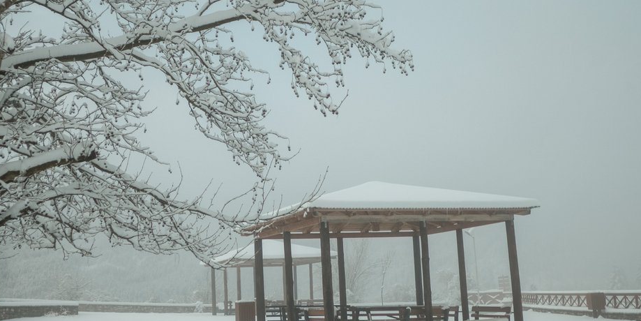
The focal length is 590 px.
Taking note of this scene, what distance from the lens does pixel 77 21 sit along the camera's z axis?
561cm

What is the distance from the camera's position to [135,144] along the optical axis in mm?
7185

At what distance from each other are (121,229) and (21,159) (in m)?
1.31

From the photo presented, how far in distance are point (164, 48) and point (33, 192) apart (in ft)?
6.80

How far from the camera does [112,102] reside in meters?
6.83

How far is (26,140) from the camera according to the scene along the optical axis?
6.18 metres

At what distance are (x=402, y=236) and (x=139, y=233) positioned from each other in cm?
1202

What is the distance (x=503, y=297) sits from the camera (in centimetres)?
3287

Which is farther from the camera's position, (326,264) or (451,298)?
(451,298)

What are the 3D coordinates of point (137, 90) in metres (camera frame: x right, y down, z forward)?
(-2.31, -0.88, 7.34)

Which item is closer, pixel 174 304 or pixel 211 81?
pixel 211 81

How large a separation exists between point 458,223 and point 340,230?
332 cm

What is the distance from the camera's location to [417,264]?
1726cm

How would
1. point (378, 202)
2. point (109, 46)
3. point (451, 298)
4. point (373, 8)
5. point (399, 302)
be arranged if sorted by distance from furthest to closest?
1. point (451, 298)
2. point (399, 302)
3. point (378, 202)
4. point (373, 8)
5. point (109, 46)

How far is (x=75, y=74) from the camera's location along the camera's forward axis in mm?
7133

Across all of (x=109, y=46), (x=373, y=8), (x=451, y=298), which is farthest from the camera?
(x=451, y=298)

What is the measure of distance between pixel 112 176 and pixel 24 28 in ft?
9.08

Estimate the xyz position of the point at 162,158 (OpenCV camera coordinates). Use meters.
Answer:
(-1.99, -0.02, 7.35)

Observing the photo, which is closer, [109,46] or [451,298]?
[109,46]

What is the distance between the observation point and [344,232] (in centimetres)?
1734

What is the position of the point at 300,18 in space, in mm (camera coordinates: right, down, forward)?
(-207, -1488, 6193)

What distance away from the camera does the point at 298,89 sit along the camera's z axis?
6.57 m

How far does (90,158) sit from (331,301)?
8366mm
